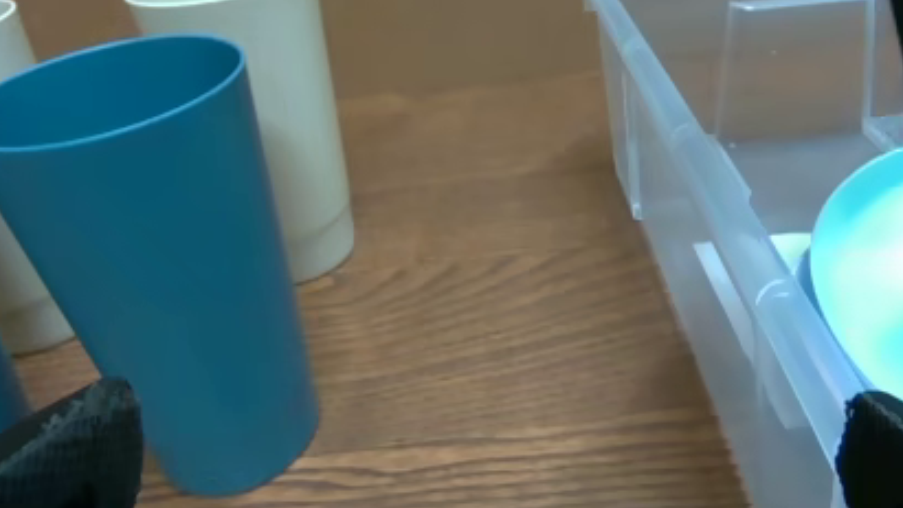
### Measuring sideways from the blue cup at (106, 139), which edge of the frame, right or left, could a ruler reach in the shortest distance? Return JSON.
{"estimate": "left"}

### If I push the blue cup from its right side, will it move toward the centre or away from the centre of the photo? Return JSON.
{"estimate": "away from the centre"}

